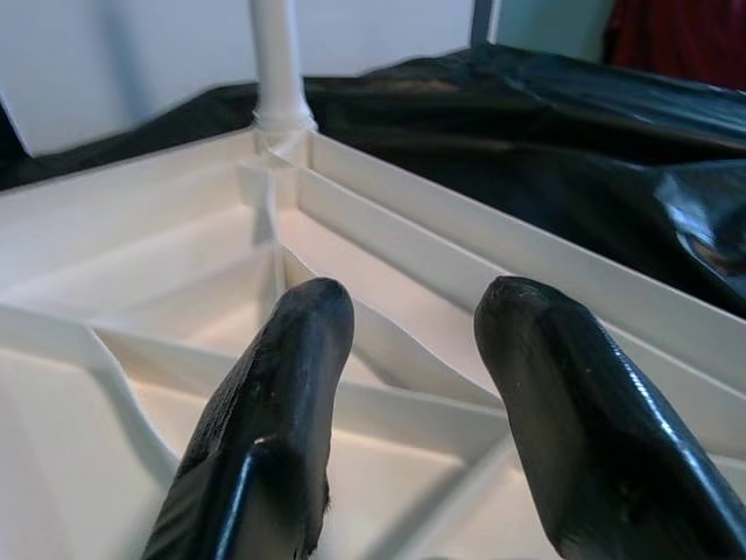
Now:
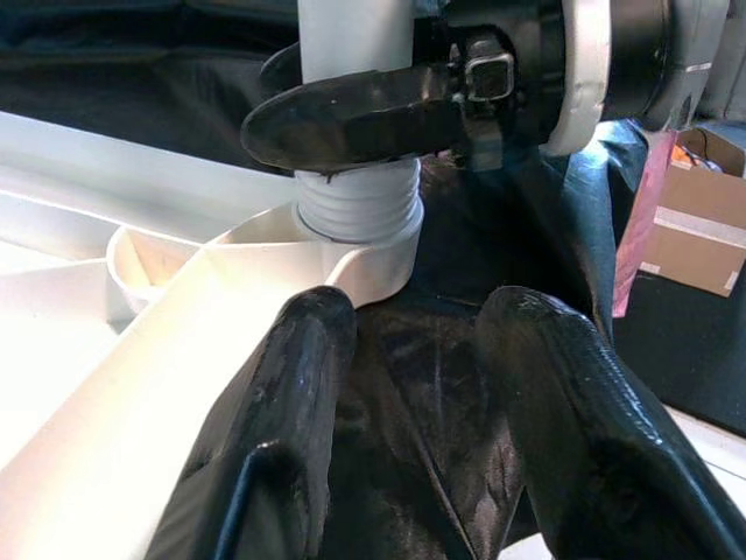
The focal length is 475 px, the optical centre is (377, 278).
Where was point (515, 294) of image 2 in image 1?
on the gripper
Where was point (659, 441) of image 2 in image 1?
on the gripper
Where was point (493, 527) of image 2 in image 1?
out of view
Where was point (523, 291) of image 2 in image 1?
on the gripper
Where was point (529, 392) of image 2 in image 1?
on the gripper
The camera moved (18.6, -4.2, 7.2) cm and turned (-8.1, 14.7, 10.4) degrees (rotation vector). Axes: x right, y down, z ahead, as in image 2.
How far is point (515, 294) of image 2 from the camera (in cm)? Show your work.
In image 1: it moves with the camera, so can't triangulate
Depth by eye ≈ 9.0 cm
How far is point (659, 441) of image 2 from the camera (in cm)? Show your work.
In image 1: it moves with the camera, so can't triangulate
Depth by eye ≈ 5.6 cm
